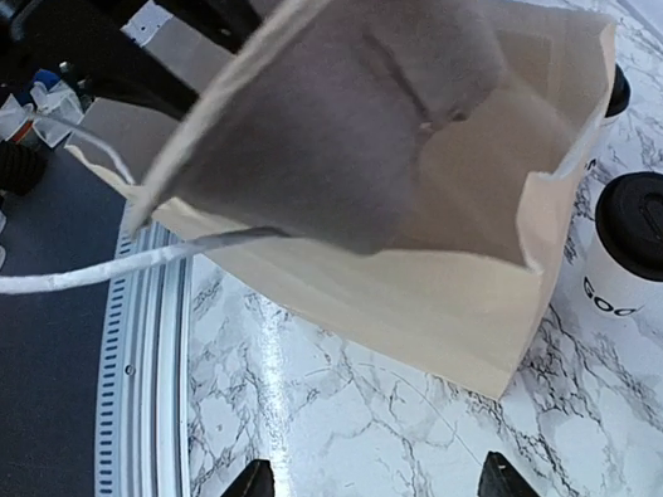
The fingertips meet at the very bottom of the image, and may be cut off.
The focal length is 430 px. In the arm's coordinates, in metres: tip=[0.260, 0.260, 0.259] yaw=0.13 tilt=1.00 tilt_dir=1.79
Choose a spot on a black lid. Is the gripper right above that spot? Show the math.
Black lid: pixel (649, 220)
Where the gripper would land: (423, 489)
Gap right in the picture ≈ 0.171 m
Gap up in the picture ≈ 0.146 m
Picture right, in the arm's axes = (cos(yaw), sin(yaw)) = (cos(0.13), sin(0.13)) = (0.992, 0.130)
Picture up, in the arm's axes = (-sin(yaw), cos(yaw)) = (-0.130, 0.992)
Move = gap right * picture right + gap up * picture up = 0.171 * (0.992, 0.130) + 0.146 * (-0.130, 0.992) = (0.151, 0.167) m
Goal = tip + move = (0.260, 0.260) + (0.151, 0.167) = (0.411, 0.427) m
Distance to move = sqrt(0.151^2 + 0.167^2) = 0.225 m
Lined up (within 0.02 m)? 0.225 >= 0.02, so no
